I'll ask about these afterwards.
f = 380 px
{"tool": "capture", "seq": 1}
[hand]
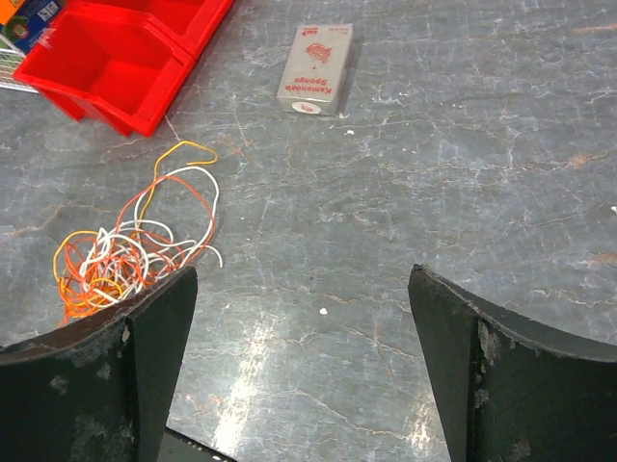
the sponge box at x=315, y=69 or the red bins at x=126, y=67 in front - The sponge box.
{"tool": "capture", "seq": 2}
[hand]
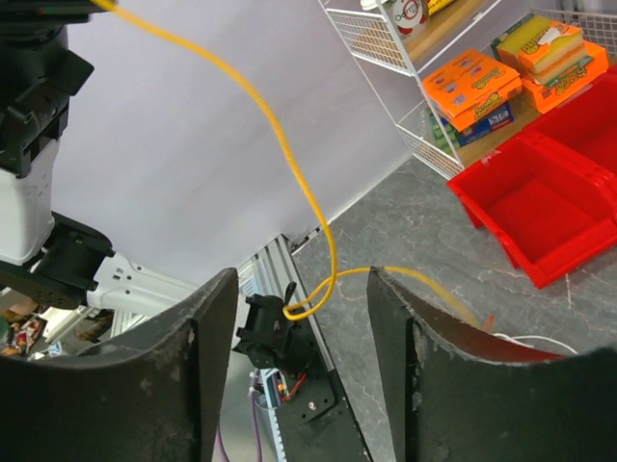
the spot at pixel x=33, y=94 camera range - 0.25 m.
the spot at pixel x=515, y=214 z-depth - 0.52 m.
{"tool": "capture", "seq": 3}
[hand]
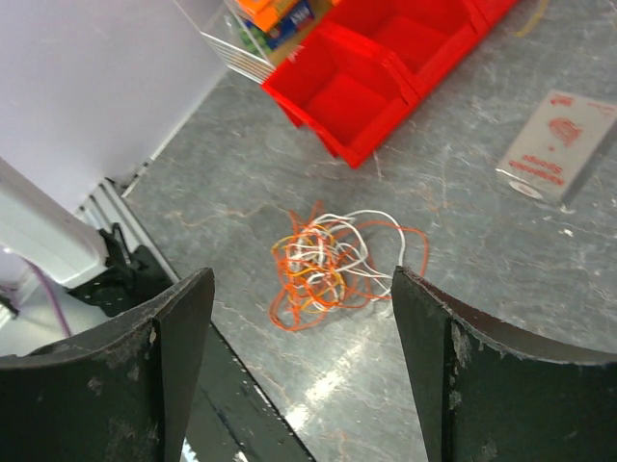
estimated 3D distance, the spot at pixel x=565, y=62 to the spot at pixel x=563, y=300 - 0.28 m.
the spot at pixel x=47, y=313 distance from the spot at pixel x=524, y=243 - 0.76 m.
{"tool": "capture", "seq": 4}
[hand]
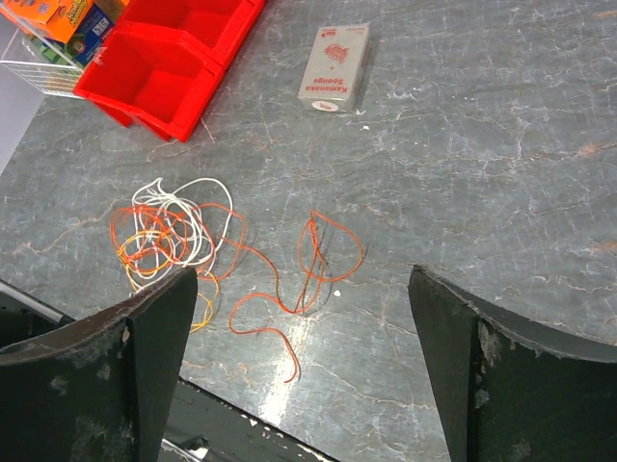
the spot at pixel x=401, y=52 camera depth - 0.48 m.
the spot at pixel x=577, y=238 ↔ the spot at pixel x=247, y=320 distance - 0.35 m.
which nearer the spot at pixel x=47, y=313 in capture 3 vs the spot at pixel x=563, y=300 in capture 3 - The spot at pixel x=563, y=300 in capture 3.
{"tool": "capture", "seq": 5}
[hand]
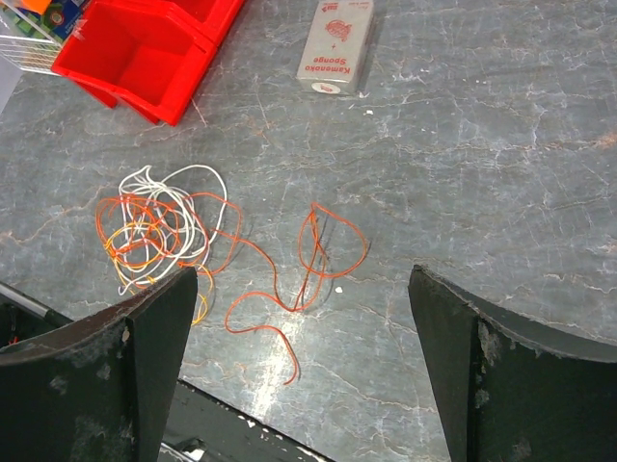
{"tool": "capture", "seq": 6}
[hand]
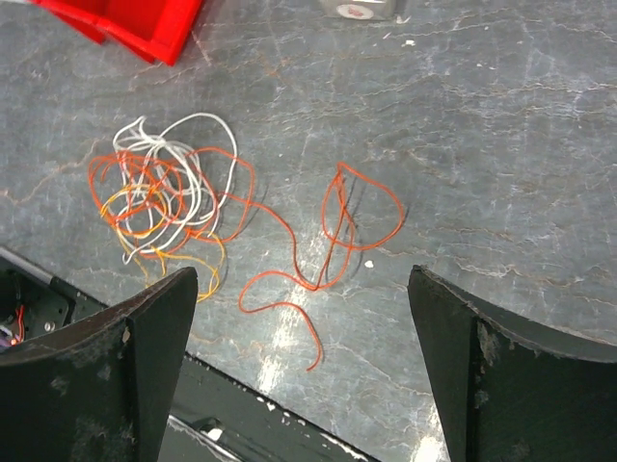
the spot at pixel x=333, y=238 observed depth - 0.34 m.
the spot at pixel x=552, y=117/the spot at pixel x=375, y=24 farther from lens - The spot at pixel x=375, y=24.
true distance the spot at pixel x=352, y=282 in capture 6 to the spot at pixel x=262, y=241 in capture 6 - 0.10 m.
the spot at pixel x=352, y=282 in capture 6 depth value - 0.33 m.
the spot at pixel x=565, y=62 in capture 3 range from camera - 0.43 m.
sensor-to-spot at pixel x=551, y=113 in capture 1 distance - 0.39 m.
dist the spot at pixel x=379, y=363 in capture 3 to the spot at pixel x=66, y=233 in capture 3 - 0.36 m.
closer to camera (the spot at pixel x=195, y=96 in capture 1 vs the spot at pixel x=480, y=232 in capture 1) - The spot at pixel x=480, y=232 in capture 1.
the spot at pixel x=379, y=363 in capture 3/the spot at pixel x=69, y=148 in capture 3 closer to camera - The spot at pixel x=379, y=363 in capture 3.
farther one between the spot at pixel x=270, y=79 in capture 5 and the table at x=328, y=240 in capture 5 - The spot at pixel x=270, y=79 in capture 5.
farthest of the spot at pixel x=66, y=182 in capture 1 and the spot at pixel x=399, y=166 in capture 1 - The spot at pixel x=66, y=182 in capture 1.
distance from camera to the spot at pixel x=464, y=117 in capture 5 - 0.39 m.
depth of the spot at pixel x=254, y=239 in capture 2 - 0.84 m.
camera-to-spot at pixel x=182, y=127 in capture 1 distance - 0.48 m.
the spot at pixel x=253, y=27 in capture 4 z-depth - 0.57 m.
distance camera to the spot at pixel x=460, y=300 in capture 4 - 0.11 m.
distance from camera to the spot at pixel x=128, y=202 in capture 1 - 0.45 m.
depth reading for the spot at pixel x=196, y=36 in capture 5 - 0.46 m.
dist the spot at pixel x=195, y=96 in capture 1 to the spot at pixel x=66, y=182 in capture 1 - 0.20 m.
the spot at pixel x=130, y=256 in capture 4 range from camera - 0.50 m.
